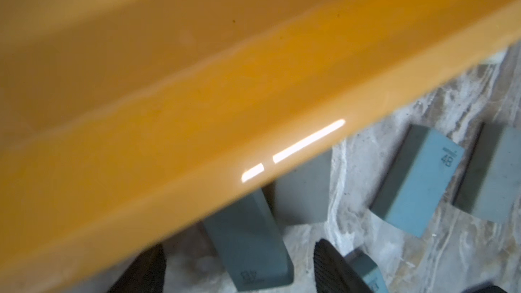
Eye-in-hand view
If this image were split down the middle into two tiles, which tile would hold the blue-grey eraser at (428, 157), right or left?
Right.
If I put my fingers on the left side of the blue-grey eraser at (428, 157), from the camera's view, are they between the blue-grey eraser at (428, 157) and the grey-blue eraser at (242, 230)?
Yes.
If the blue eraser at (362, 263) tows the grey-blue eraser at (242, 230) behind it, which way is the pair heading in the image, left or right?
Right.
If your eyes travel down the frame, which of the blue eraser at (362, 263) or the blue-grey eraser at (428, 157) is the final one they meet?
The blue eraser.
